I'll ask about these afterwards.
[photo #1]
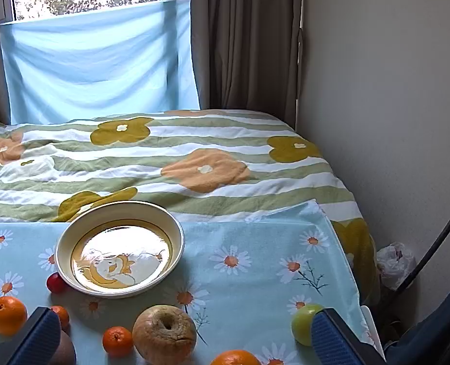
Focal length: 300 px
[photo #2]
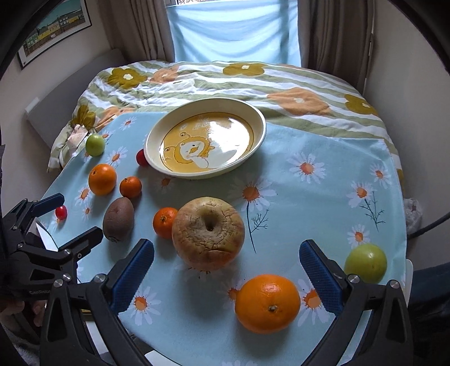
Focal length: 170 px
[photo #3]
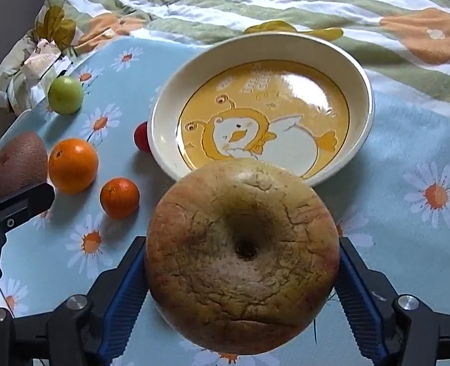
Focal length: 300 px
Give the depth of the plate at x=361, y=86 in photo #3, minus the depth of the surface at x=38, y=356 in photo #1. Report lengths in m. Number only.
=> 0.154
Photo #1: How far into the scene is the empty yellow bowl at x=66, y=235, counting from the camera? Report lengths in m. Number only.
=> 0.423
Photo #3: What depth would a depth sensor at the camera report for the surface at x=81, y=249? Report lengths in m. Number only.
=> 0.257
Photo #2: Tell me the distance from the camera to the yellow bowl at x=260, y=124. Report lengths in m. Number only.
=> 0.255
